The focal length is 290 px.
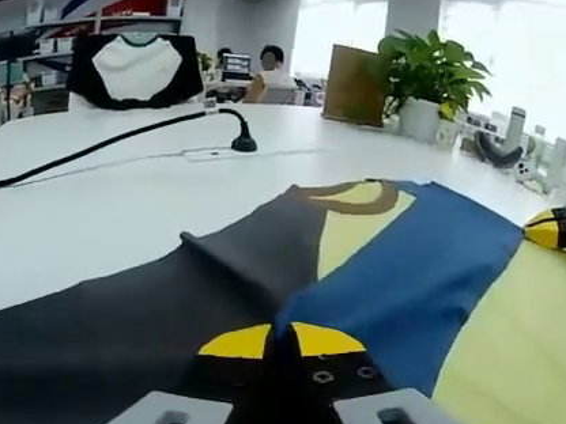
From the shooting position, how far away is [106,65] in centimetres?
70.6

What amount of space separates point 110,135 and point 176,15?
4703mm

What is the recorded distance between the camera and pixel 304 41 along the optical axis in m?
3.594

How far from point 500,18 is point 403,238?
263.1 cm

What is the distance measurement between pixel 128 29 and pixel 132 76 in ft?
13.675

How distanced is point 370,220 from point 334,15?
380.6cm

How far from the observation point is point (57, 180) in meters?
0.240

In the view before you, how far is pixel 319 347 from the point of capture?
9.2 centimetres

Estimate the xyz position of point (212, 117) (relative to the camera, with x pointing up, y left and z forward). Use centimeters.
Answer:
(22.6, 16.9, 64.8)

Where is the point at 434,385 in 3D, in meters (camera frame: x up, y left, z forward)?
(-0.080, -0.069, 0.100)

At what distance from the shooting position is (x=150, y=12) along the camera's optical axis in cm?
356.5

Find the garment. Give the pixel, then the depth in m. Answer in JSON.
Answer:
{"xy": [411, 283], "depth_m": 0.166}

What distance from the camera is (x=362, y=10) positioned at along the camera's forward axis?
8.633 feet

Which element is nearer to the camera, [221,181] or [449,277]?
[449,277]

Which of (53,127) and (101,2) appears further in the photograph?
(101,2)

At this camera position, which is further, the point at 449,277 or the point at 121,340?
the point at 449,277

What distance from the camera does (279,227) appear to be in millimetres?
215

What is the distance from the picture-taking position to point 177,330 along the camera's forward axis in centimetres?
11.9
